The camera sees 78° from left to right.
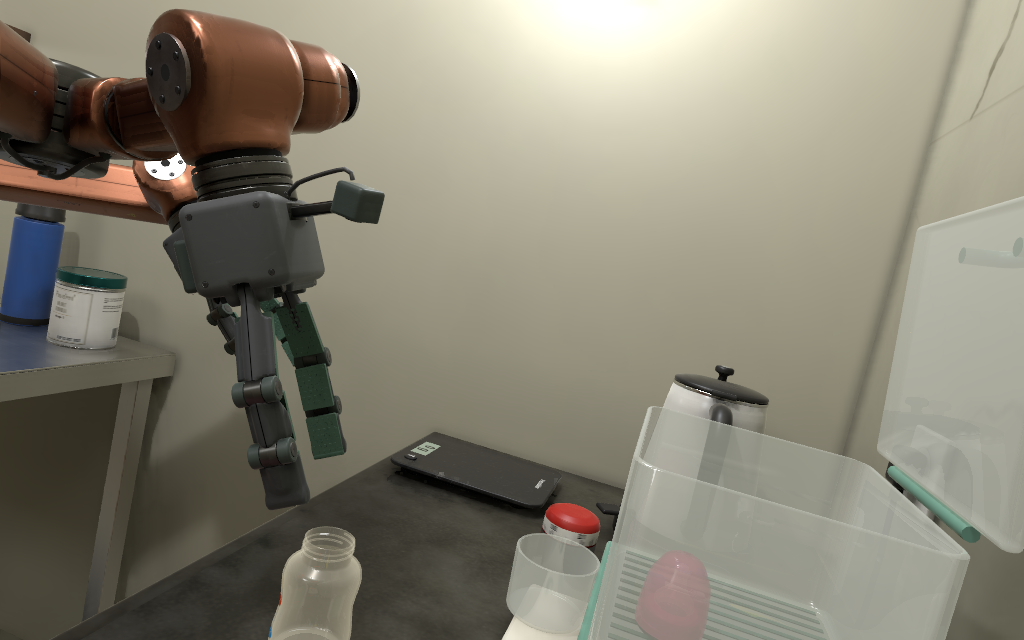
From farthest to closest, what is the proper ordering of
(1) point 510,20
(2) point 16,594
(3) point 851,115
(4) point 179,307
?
(2) point 16,594 → (4) point 179,307 → (1) point 510,20 → (3) point 851,115

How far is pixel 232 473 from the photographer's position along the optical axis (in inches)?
47.37

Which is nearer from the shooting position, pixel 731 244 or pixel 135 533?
pixel 731 244

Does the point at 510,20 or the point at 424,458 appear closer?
the point at 424,458

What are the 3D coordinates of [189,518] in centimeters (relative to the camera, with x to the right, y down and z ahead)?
(-62.3, 38.4, 123.2)

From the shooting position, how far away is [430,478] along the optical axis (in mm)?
859

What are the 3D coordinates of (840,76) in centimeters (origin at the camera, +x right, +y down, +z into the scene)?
(47.2, -35.0, 91.5)

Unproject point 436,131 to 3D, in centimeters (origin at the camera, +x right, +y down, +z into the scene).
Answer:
(-12.7, -31.8, 107.5)

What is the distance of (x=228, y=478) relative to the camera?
1.206 meters

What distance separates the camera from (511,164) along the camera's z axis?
3.425 ft

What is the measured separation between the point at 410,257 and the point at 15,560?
110.2cm

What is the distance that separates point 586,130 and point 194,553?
1072 millimetres

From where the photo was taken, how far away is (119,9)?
1.234 meters

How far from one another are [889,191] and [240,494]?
3.942 ft

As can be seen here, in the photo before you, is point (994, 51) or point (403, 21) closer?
point (994, 51)

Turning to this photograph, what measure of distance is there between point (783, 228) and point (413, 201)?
59.3 cm

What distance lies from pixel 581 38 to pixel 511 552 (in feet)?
2.535

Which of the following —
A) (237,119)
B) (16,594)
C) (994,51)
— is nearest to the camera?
(237,119)

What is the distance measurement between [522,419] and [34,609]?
1.151 metres

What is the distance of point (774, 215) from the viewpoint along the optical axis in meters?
0.944

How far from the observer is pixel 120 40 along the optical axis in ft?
4.053

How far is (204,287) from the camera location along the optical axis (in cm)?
39.6

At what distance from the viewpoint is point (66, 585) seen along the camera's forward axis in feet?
4.320
